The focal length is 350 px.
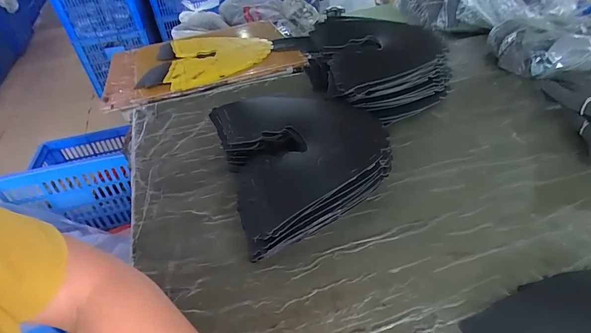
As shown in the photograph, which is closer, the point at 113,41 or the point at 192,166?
the point at 192,166

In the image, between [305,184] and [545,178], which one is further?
[545,178]

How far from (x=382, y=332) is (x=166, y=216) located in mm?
307

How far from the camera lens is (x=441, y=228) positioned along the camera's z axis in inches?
17.47

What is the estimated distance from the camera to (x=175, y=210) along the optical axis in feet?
1.578

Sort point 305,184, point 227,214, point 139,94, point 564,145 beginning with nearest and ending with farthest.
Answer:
point 305,184, point 227,214, point 564,145, point 139,94

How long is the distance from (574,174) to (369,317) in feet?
1.253

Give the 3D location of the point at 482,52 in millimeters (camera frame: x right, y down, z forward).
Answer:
(415, -253, 768)

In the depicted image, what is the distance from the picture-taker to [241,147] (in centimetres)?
47.7

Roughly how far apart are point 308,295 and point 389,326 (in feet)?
0.292

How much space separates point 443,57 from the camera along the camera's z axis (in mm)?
606

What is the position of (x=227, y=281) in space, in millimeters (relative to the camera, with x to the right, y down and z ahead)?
(-78, 132, 400)

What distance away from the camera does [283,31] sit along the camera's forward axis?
1.002 metres

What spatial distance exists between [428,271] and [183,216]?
321 millimetres

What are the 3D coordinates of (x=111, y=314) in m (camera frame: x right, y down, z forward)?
(-0.154, 0.124, 0.290)

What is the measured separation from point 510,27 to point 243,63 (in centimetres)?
56.5

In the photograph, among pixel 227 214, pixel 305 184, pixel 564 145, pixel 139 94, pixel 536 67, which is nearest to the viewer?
pixel 305 184

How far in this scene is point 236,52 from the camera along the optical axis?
86.3 centimetres

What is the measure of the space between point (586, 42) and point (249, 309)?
0.710 meters

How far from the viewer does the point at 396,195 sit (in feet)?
1.613

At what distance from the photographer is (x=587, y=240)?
418 mm

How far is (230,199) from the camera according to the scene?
49.3 cm

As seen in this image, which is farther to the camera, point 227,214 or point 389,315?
point 227,214
